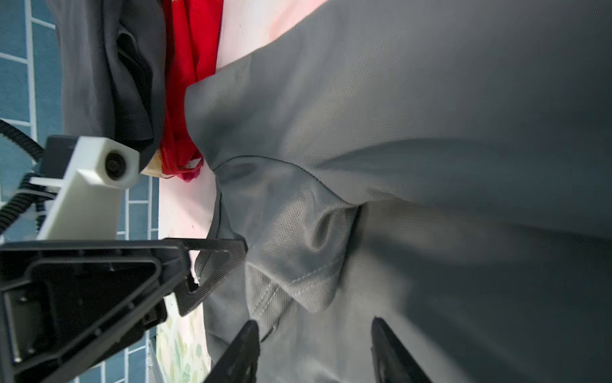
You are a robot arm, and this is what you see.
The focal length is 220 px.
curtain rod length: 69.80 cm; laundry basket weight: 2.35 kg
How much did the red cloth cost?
I can't tell the price of the red cloth from a photo.

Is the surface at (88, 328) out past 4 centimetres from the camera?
yes

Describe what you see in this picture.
A large piece of grey fabric with a stitched, folded section lies spread out beside a red cloth and a darker grey cloth, with black gripper parts and a white camera-like device on the left and blue tiles with pale lines at the far left.

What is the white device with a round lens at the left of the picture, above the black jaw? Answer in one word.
Camera

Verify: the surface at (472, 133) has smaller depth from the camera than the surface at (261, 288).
yes

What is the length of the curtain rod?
The curtain rod is 69.80 cm long.

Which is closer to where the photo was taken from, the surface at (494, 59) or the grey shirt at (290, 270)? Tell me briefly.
Looks like the surface at (494, 59).

